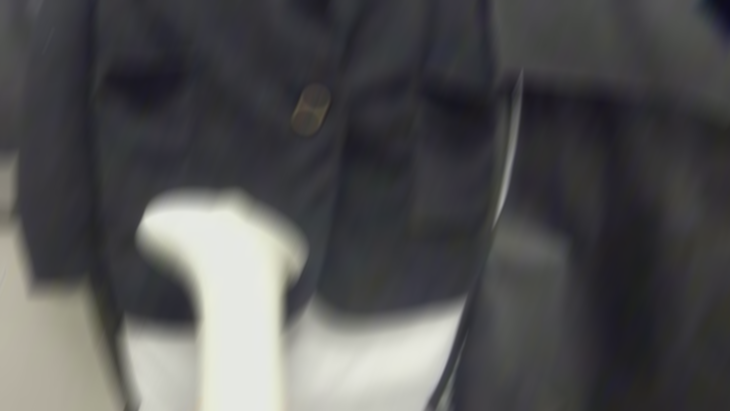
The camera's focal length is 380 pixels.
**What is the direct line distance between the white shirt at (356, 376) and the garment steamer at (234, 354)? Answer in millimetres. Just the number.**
274

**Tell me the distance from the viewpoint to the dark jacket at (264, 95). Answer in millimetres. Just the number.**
267

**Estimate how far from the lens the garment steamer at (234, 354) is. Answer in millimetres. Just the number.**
103

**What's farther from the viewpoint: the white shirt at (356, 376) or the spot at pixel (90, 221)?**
white shirt at (356, 376)

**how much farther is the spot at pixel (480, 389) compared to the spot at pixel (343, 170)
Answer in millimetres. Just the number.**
667

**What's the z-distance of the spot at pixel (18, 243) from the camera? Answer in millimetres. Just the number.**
221

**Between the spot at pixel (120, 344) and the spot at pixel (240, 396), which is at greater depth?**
spot at pixel (120, 344)

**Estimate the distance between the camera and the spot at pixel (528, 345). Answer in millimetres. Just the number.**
861

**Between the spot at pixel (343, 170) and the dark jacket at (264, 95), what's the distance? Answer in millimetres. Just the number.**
90

